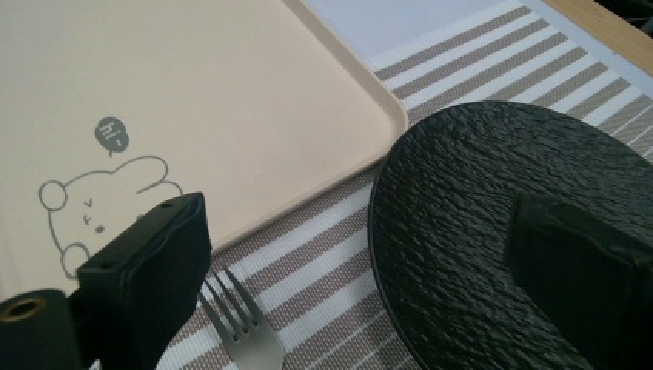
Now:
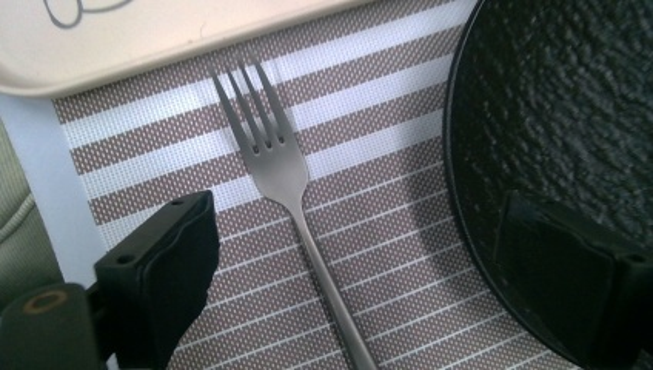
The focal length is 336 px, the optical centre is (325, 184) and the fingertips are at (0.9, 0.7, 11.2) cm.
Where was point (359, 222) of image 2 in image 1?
out of view
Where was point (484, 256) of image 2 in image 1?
out of view
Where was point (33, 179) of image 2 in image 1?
out of view
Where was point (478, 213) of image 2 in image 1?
[427, 342]
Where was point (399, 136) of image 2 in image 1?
[349, 295]
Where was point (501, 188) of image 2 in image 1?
[439, 316]
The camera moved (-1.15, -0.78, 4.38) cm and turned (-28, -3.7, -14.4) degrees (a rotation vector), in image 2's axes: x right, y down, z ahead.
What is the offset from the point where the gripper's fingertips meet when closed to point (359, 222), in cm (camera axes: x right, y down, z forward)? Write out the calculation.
In image 1: out of view, so can't triangulate
Estimated depth ≈ 15.2 cm
Right of the camera = (x - centre x) * depth / focal length = (359 - 325) * 15.2 / 336 = 1.5 cm
Down from the camera = (y - centre y) * depth / focal length = (222 - 184) * 15.2 / 336 = 1.7 cm
Offset = (right, down, depth) - fingertips = (1.5, 1.7, 15.2) - (0.9, 0.7, 11.2) = (0.6, 1.0, 4.0) cm
Would closing now pinch that exact spot? no
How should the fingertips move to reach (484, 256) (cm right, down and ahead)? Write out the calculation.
In image 1: out of view, so can't triangulate
Estimated depth ≈ 13.4 cm
Right of the camera = (x - centre x) * depth / focal length = (484 - 325) * 13.4 / 336 = 6.3 cm
Down from the camera = (y - centre y) * depth / focal length = (256 - 184) * 13.4 / 336 = 2.9 cm
Offset = (right, down, depth) - fingertips = (6.3, 2.9, 13.4) - (0.9, 0.7, 11.2) = (5.4, 2.2, 2.2) cm
Would closing now pinch that exact spot? no
